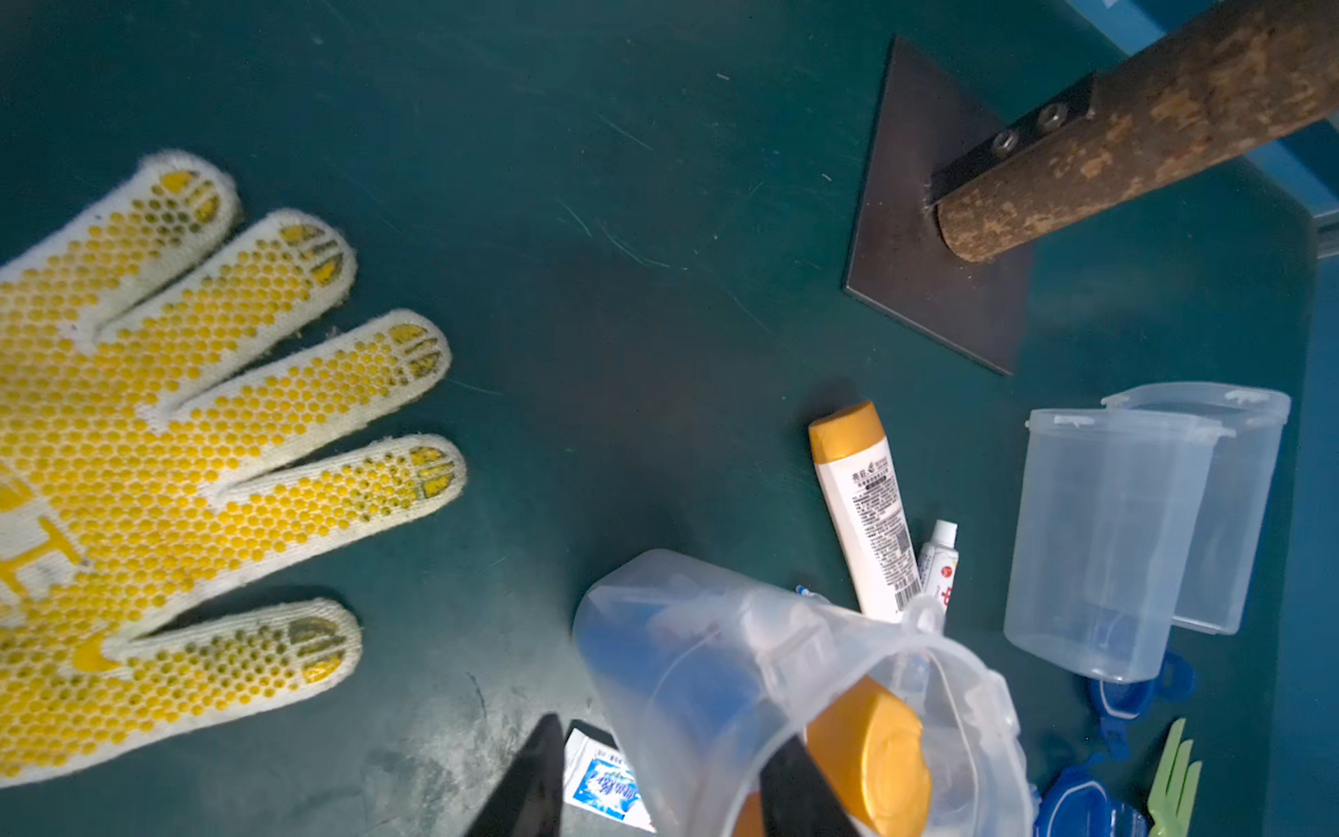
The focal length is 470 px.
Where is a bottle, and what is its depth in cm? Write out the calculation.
Location: (853, 460)
Edges: (835, 526), (902, 505)
Size in pixels = sqrt((902 - 835)**2 + (526 - 505)**2) = 70 px
Physical size ~ 3.6 cm
Depth = focal length * physical size / size in pixels = 470 * 3.6 / 70 = 24.2 cm
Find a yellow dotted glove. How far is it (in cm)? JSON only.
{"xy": [150, 510], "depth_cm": 14.9}
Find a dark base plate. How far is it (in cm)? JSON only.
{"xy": [950, 298], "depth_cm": 27.5}
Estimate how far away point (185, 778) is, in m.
0.157
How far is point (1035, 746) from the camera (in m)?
0.322
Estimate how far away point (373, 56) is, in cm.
17.2
